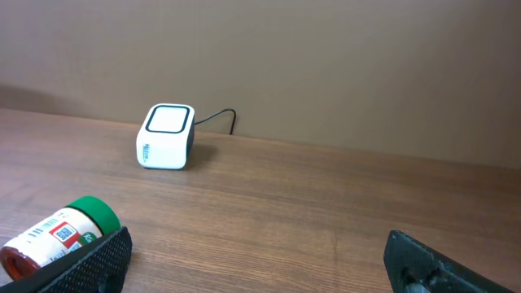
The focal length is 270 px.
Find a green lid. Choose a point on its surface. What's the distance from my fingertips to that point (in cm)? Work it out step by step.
Where the fingertips would meet: pixel (257, 242), depth ≈ 9.5 cm
Green lid: pixel (89, 204), depth ≈ 28.6 cm
Forward = object depth − fingertip depth = 28.6 − 9.5 = 19.1 cm
Right of the fingertips ≈ -18.3 cm
Down from the fingertips ≈ 3.0 cm
Total distance = √(forward² + right² + down²) = √(19.1² + (-18.3)² + 3.0²) = 26.6 cm
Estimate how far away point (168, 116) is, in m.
0.505
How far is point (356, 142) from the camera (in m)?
0.617
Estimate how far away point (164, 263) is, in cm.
30.2
